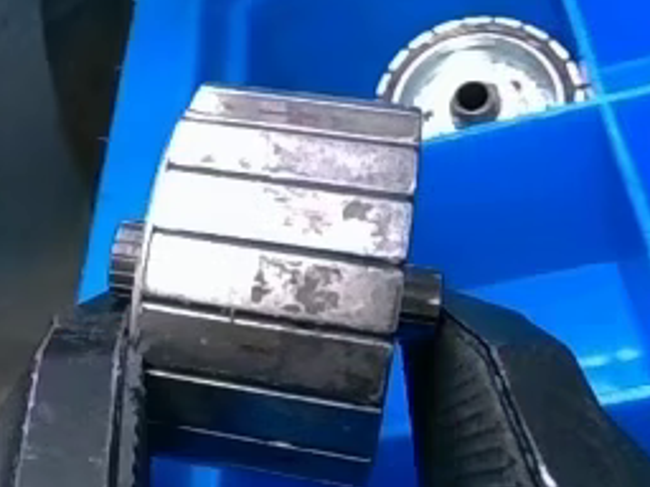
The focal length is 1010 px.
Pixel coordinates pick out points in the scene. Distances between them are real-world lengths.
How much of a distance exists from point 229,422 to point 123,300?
0.049ft

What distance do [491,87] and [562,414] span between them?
0.099 metres

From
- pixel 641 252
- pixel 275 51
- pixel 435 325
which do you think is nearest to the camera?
pixel 435 325

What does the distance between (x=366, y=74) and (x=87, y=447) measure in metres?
0.130

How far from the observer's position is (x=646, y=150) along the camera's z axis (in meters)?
0.155

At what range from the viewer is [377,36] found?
184 millimetres

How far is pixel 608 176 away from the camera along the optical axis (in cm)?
15.6

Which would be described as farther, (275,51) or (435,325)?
(275,51)

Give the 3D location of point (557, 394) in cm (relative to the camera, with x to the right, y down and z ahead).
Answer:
(1.7, 1.1, 7.9)

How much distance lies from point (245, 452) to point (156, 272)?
0.062 ft

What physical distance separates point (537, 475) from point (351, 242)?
0.028 meters

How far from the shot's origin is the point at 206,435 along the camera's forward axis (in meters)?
0.091

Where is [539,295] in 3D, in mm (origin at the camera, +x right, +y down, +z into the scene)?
(34, 8, 167)

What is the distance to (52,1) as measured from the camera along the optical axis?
598mm

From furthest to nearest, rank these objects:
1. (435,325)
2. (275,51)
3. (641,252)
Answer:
(275,51), (641,252), (435,325)

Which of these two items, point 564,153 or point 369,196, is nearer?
point 369,196

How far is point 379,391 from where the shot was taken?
8.8 centimetres

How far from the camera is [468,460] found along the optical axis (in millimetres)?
82

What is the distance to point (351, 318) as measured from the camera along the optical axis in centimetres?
8.8

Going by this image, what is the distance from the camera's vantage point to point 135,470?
73mm

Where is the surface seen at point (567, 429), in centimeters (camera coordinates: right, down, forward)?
(1.7, 1.3, 7.5)
